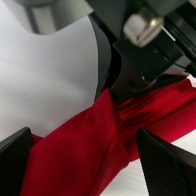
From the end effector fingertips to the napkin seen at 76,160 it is 24 mm.
